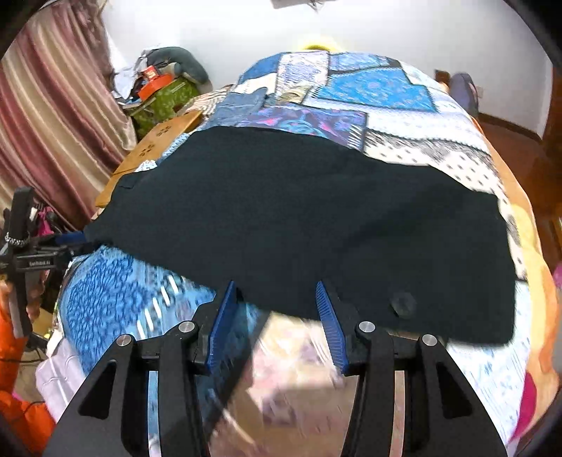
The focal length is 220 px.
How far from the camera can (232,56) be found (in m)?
1.184

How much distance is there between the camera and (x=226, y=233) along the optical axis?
15.3cm

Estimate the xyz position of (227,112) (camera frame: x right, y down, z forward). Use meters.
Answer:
(-0.134, -0.335, 0.526)

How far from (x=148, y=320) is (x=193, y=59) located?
1814 millimetres

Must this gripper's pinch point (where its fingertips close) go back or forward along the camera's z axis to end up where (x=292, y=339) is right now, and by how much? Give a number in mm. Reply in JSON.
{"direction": "back", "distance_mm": 22}

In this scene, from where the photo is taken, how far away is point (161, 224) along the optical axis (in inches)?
6.69

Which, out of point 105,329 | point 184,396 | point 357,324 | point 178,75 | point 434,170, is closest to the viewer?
point 184,396

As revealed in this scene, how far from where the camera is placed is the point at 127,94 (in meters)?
1.181

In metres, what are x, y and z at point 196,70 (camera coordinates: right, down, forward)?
(-0.610, -1.254, 1.234)

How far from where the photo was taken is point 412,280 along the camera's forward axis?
0.380ft

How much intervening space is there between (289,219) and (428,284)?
107 millimetres

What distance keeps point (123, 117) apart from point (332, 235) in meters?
1.921

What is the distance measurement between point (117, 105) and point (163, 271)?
189.8 cm

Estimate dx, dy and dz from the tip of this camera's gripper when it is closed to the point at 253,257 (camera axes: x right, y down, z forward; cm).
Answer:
(-1.5, -2.2, 0.8)

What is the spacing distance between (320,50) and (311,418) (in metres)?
0.895

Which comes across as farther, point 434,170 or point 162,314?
point 434,170

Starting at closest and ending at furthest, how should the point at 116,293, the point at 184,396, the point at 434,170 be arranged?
the point at 184,396, the point at 116,293, the point at 434,170

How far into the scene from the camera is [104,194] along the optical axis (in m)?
0.635

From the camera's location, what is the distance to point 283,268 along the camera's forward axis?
0.131 m

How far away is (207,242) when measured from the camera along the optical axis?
5.88 inches

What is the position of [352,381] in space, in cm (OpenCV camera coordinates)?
(4.1, 7.8, 9.0)

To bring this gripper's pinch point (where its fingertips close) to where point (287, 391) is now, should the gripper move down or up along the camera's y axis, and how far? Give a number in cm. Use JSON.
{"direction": "down", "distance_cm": 4.2}

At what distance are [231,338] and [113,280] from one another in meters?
0.114

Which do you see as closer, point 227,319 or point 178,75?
point 227,319

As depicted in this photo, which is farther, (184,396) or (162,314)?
(162,314)

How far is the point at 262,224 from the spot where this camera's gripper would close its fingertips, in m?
0.050

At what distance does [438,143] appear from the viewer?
236 millimetres
